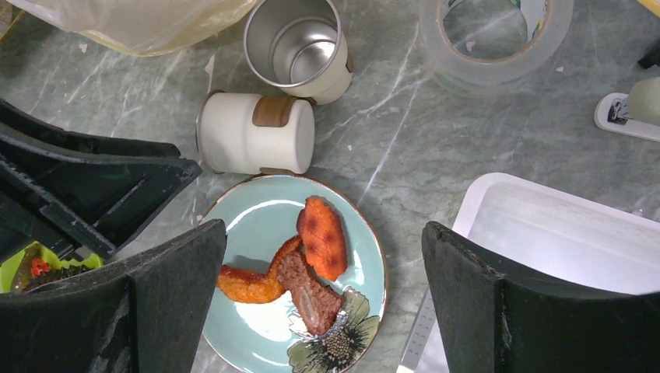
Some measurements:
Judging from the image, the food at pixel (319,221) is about 7.6 cm long.
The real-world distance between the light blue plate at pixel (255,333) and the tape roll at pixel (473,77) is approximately 30.5 cm.
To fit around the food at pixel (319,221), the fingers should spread 3.7 cm.
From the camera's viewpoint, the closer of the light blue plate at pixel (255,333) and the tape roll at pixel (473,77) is the tape roll.
